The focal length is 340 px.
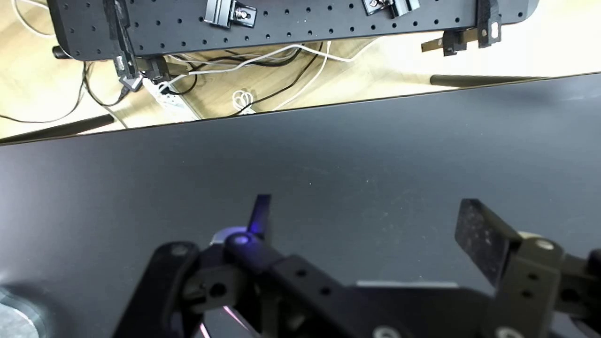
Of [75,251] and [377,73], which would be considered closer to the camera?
[75,251]

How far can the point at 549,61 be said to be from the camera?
137.8cm

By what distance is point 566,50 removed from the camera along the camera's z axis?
1.367 metres

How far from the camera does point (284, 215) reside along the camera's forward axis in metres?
0.611

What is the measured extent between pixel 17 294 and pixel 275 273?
0.790 metres

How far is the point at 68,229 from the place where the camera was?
0.608m

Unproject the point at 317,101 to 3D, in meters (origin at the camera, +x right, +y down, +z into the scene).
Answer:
(0.061, -0.286, 1.410)

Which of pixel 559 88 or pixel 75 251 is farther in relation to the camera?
pixel 75 251

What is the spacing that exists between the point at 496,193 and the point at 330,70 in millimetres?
913

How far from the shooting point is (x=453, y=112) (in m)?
0.565

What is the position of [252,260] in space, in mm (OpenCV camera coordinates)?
(-15, 27, 104)

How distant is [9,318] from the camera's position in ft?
2.090

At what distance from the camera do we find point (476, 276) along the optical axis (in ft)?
2.164

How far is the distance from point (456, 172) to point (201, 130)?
0.437 m

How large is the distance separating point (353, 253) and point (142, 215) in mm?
383

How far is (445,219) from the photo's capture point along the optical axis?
622mm

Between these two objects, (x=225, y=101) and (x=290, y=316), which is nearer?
(x=290, y=316)

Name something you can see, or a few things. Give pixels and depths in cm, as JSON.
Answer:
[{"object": "black perforated panel", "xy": [301, 27], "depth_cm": 54.9}]
